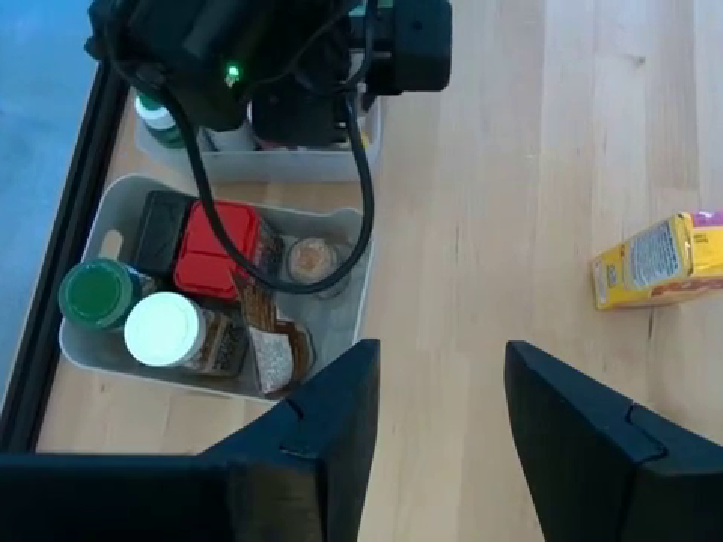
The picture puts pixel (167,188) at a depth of 36.1 centimeters.
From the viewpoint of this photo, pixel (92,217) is 42.7 centimeters away.
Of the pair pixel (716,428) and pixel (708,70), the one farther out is pixel (708,70).
